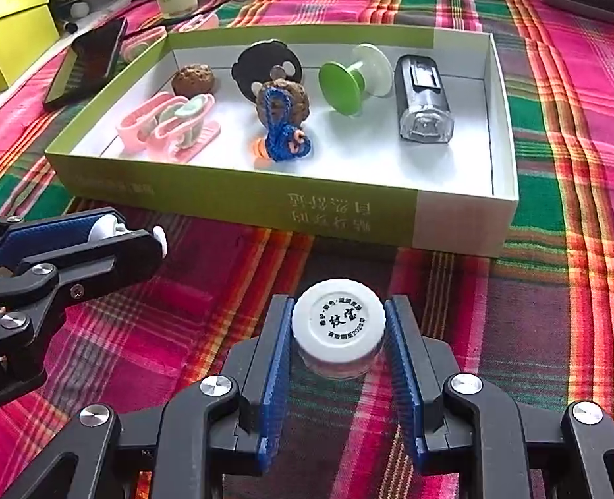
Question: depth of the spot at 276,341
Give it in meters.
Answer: It's about 0.099 m away.

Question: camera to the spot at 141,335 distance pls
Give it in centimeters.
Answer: Maybe 16.1 cm.

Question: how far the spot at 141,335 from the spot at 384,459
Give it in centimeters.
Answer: roughly 10.8 cm

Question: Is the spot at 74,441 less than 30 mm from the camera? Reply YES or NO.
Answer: NO

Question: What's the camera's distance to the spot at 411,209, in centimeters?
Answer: The depth is 14.8 cm.

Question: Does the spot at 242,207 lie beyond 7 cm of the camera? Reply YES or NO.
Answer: YES

